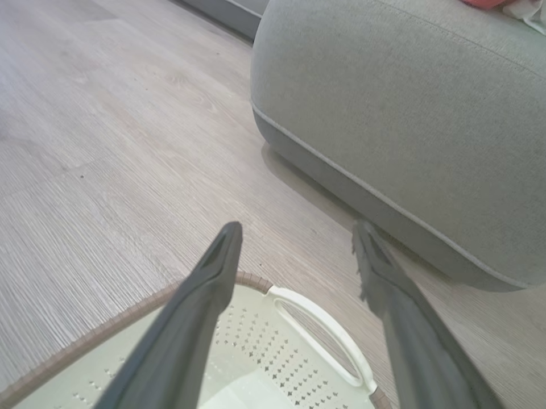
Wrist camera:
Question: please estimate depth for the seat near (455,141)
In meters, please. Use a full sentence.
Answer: The seat near (455,141) lies at roughly 0.319 meters from the camera.

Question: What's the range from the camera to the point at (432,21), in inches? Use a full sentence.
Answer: The distance from the camera to the point at (432,21) is 11.9 inches.

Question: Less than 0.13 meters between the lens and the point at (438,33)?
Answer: No.

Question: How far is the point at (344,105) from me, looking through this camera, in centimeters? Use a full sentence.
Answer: The point at (344,105) has a depth from the camera of 39.5 centimeters.

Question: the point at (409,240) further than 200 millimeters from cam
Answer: Yes.

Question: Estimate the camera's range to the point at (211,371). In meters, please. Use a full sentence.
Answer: Relative to the camera, the point at (211,371) sits at a depth of 0.337 meters.

